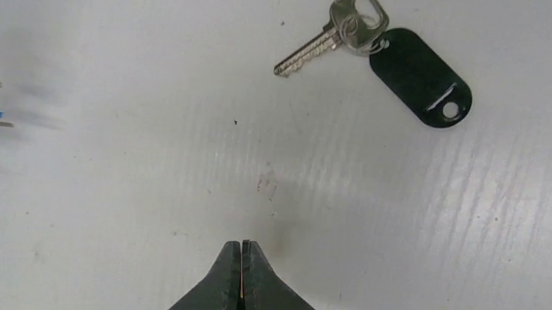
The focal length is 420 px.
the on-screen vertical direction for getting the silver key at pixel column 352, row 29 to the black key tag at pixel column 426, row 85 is down
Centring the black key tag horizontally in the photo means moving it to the left.
